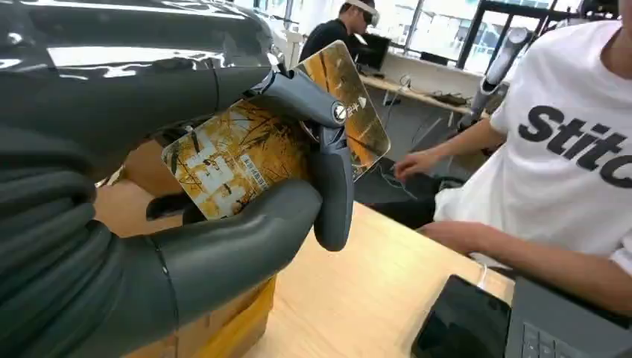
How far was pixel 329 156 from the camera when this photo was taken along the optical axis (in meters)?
0.14
